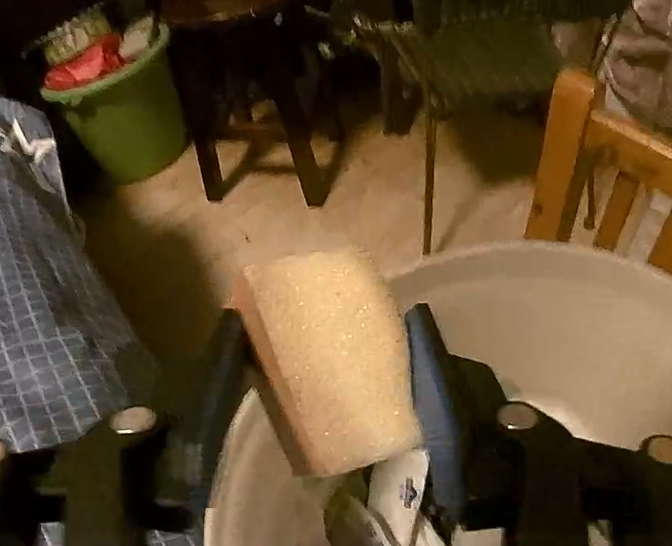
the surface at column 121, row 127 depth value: 102.2cm
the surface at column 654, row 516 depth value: 5.5cm
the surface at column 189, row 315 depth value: 89.5cm
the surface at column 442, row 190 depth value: 99.5cm
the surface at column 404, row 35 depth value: 79.0cm
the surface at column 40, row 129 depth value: 57.6cm
